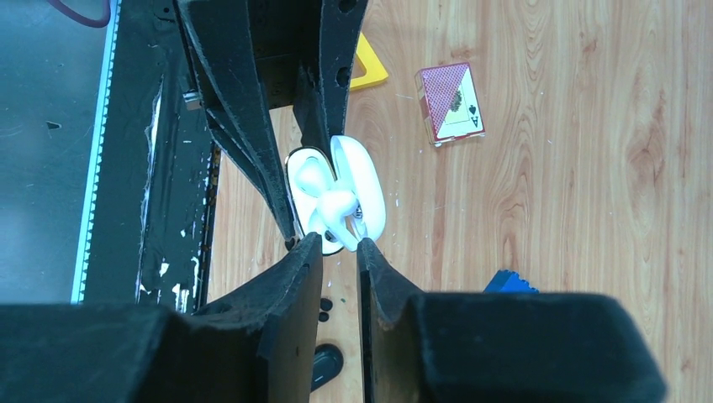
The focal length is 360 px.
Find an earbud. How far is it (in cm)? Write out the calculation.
Position in the image: (337, 203)
Edges: (336, 239), (337, 189)
Span in pixels = √((337 - 336)² + (239 - 189)²) = 50 px
True span ≈ 2.3 cm
Depth = focal length × true span / span in pixels = 360 × 2.3 / 50 = 16.6 cm
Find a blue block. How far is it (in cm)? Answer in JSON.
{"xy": [506, 283], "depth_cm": 41.7}
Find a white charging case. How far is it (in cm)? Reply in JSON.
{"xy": [355, 171], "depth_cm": 16.2}
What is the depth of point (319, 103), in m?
0.167
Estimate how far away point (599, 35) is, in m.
0.485
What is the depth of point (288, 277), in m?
0.099
